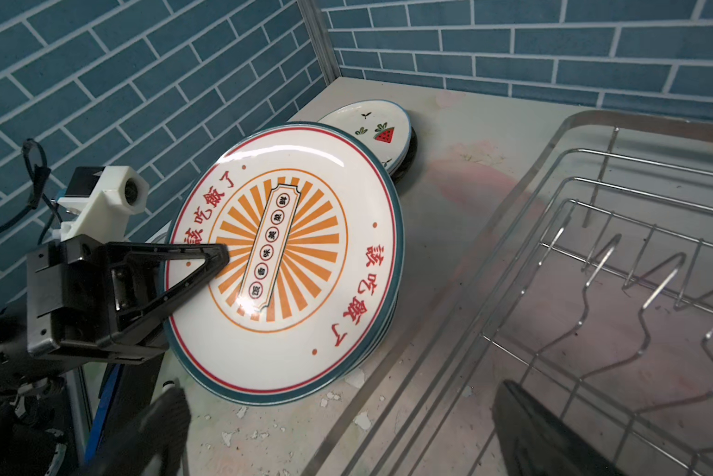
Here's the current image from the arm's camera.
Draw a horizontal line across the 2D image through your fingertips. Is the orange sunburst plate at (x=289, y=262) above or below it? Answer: above
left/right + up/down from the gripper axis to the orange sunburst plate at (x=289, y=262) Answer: 3.0cm to the left, 3.4cm down
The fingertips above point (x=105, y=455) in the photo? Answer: yes
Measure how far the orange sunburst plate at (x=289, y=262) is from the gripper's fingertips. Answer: approx 12.9cm
